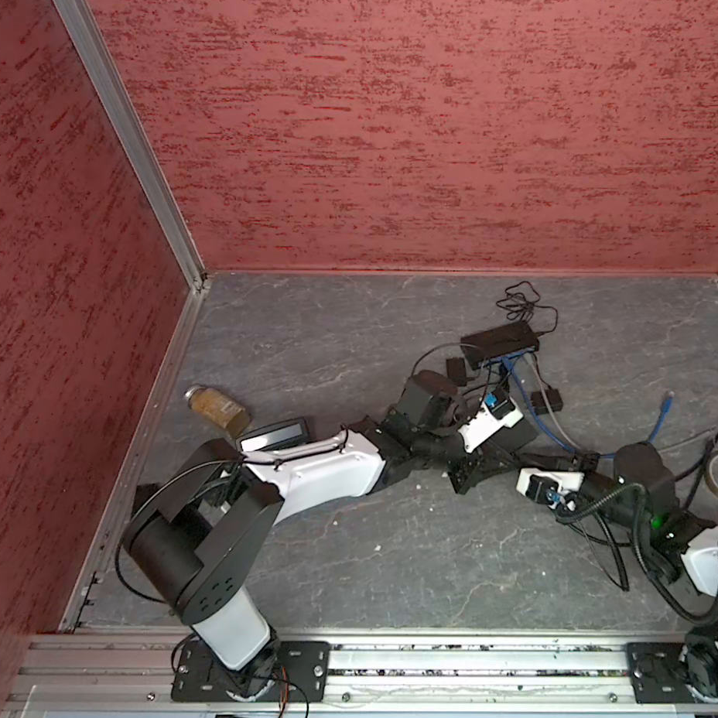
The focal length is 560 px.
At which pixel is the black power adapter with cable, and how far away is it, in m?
(520, 299), 1.192 m
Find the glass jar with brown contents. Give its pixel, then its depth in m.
(225, 414), 0.955 m
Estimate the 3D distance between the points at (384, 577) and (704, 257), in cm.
95.3
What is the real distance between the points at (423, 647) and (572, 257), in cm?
82.4
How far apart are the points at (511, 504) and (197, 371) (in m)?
0.637
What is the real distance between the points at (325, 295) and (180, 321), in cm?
32.1
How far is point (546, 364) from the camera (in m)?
1.093
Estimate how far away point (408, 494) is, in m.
0.918
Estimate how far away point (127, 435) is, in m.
1.016
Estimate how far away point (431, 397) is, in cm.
69.7
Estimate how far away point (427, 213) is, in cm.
114.6
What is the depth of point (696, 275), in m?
1.257
